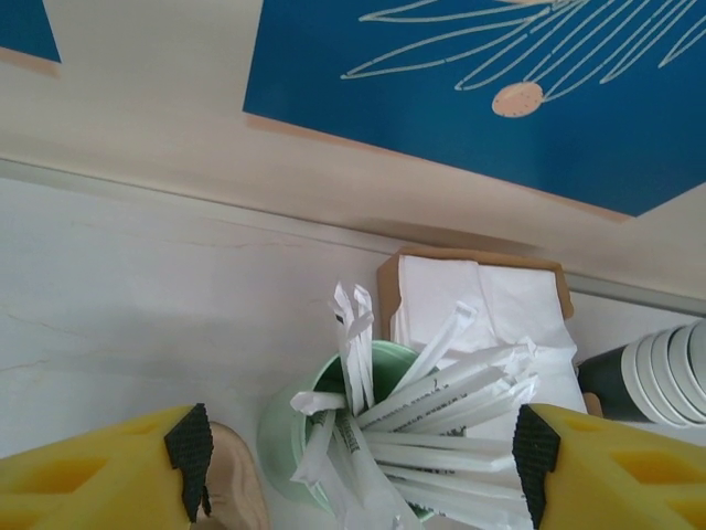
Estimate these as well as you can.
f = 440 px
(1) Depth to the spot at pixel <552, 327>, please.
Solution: 47 centimetres
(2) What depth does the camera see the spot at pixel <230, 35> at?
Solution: 28 centimetres
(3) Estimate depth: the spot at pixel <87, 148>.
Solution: 38 centimetres
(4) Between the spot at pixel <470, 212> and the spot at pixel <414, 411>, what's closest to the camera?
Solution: the spot at pixel <414, 411>
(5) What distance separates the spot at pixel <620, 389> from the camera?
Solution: 42 centimetres
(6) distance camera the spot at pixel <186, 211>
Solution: 42 centimetres
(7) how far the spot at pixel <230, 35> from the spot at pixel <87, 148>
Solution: 19 centimetres
